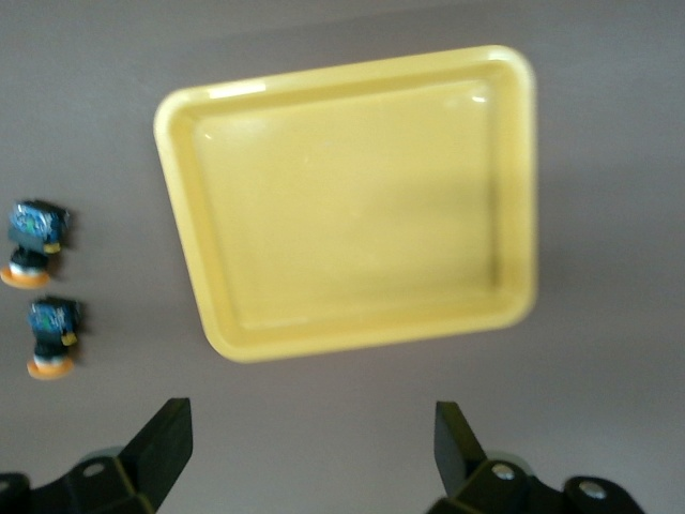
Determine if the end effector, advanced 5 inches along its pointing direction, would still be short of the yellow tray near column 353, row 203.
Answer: Yes.
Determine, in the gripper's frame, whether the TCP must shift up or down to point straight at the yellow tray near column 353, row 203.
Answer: Up.
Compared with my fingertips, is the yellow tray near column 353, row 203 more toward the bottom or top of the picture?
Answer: Top.
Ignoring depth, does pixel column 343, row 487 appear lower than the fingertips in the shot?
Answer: Yes.
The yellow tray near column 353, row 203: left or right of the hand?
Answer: Right.
